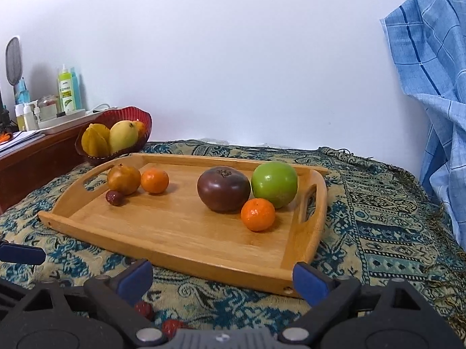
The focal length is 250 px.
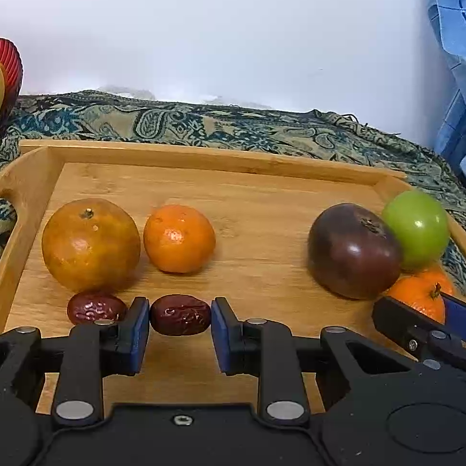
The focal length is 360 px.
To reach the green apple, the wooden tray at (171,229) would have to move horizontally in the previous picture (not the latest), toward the right.
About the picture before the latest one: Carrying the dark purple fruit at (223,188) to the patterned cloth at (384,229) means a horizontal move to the right in the frame.
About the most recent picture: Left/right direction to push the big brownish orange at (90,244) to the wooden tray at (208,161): right.
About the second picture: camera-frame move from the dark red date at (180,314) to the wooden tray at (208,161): 1 inch to the right, 3 inches up and 7 inches forward
